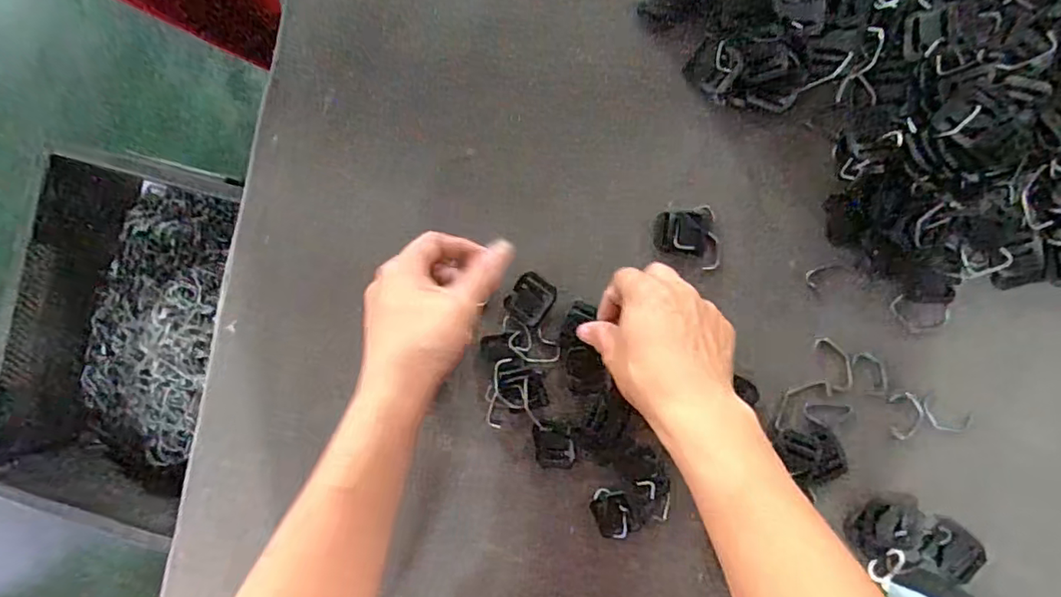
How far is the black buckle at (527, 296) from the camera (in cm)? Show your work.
Opposite edges: (544, 279), (516, 320)
True size: about 3.6 cm
Size in pixels = sqrt((544 - 516)^2 + (320 - 279)^2) = 50 px
Focal length: about 580 px
Depth = focal length * true size / size in pixels = 580 * 3.6 / 50 = 41.8 cm
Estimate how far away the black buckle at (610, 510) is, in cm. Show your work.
Opposite edges: (608, 488), (608, 538)
True size: about 3.5 cm
Size in pixels = 538 - 488 = 50 px
Depth = focal length * true size / size in pixels = 580 * 3.5 / 50 = 40.6 cm
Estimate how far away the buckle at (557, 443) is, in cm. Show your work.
Opposite edges: (554, 424), (555, 468)
True size: about 3.1 cm
Size in pixels = sqrt((555 - 554)^2 + (468 - 424)^2) = 44 px
Depth = focal length * true size / size in pixels = 580 * 3.1 / 44 = 40.9 cm
